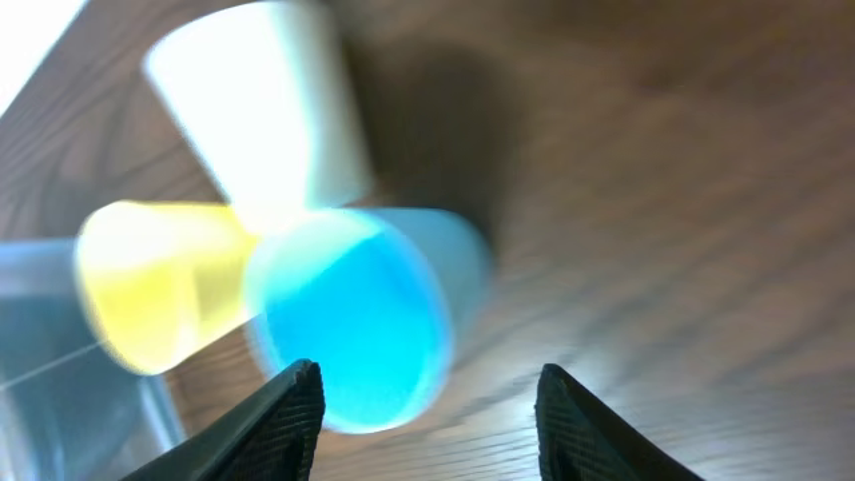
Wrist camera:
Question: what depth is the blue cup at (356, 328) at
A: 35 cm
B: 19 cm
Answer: B: 19 cm

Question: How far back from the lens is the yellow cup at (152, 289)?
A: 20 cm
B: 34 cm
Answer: A: 20 cm

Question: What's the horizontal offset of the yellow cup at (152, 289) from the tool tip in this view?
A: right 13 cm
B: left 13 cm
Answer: B: left 13 cm

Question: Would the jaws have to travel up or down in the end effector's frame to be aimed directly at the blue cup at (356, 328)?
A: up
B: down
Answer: B: down

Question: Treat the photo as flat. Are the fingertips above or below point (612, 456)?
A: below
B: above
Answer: B: above

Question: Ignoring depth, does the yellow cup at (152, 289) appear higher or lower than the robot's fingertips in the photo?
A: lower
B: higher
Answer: B: higher

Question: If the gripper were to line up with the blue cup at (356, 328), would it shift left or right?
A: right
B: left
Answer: B: left

